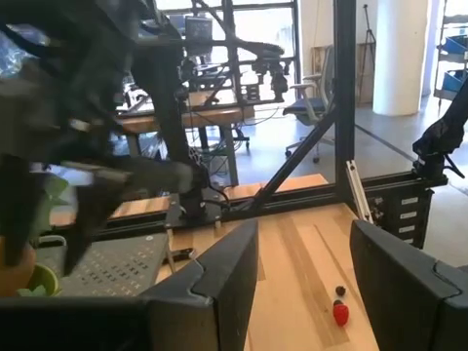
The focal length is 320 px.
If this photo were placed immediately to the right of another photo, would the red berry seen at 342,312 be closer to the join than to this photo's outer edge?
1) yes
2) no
2
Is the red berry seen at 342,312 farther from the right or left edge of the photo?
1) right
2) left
2
